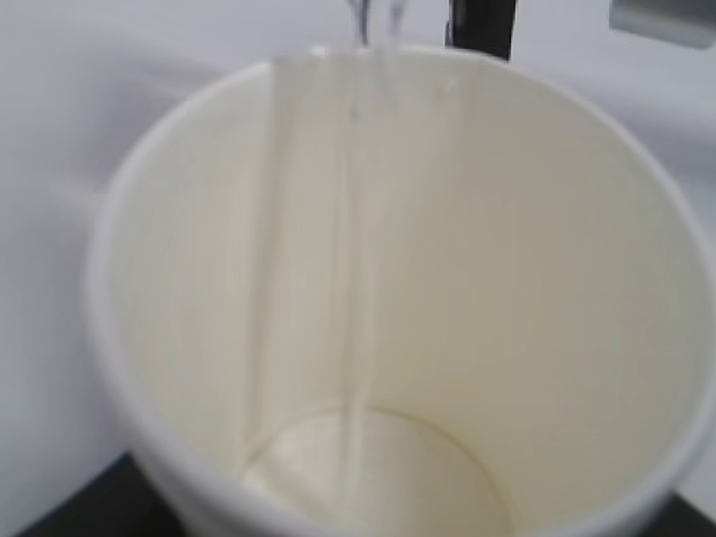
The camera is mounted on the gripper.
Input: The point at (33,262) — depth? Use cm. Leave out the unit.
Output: 22.9
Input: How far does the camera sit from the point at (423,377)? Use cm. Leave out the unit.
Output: 14.8
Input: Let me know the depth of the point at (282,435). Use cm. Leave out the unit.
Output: 15.1
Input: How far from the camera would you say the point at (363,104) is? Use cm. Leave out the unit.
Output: 11.1
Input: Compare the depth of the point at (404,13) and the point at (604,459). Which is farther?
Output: point at (404,13)
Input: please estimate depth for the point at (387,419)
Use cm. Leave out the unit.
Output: 15.7
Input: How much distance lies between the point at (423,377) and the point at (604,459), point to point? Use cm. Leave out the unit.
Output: 5.8
